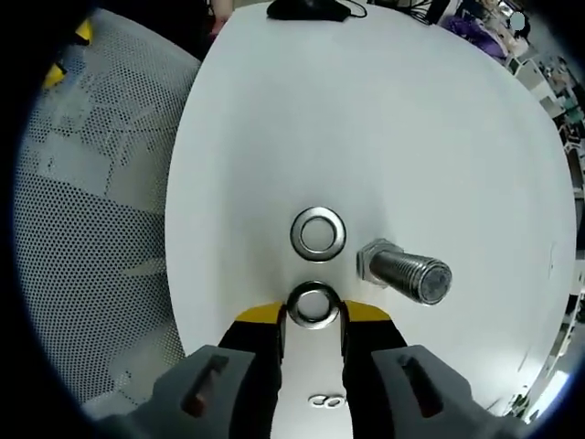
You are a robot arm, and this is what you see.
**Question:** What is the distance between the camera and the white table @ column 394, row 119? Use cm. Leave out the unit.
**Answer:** 13.6

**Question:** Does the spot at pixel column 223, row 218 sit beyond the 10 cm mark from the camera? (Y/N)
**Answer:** Y.

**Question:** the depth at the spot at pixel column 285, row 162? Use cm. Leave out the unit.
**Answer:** 13.5

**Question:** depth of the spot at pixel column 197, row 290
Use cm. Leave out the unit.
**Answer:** 12.9

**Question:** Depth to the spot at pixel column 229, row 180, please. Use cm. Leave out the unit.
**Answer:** 13.5

